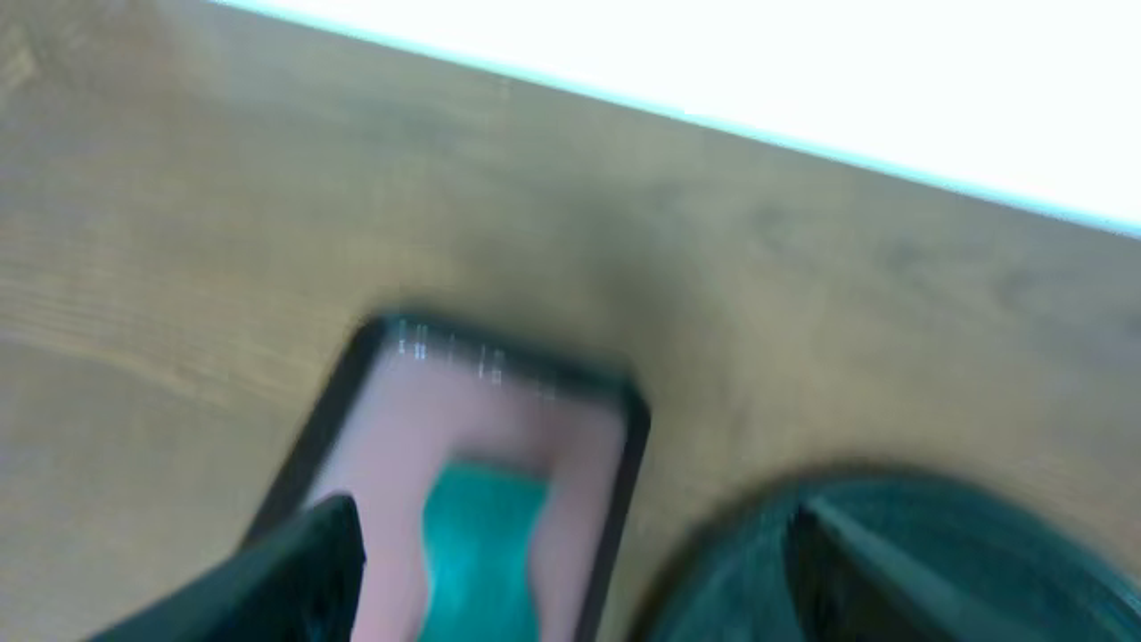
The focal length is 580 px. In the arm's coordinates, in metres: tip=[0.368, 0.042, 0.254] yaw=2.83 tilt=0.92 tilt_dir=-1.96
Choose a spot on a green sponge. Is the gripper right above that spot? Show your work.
Green sponge: at (485, 500)
Spot straight below the gripper: (527, 583)
Error right in the image ≈ -0.025 m
Error up in the image ≈ 0.042 m
Image right, in the arm's axes = (cos(yaw), sin(yaw)) = (cos(2.83), sin(2.83)) = (-0.952, 0.307)
Image up, in the arm's axes = (-sin(yaw), cos(yaw)) = (-0.307, -0.952)
Move = error right × image right + error up × image up = -0.025 × (-0.952, 0.307) + 0.042 × (-0.307, -0.952) = (0.011, -0.048) m
New position = tip + move = (0.368, 0.042) + (0.011, -0.048) = (0.379, -0.006) m
Distance to move = √(0.011² + (-0.048)²) = 0.049 m
Lined up (within 0.02 m)? 0.049 ≥ 0.02, so no
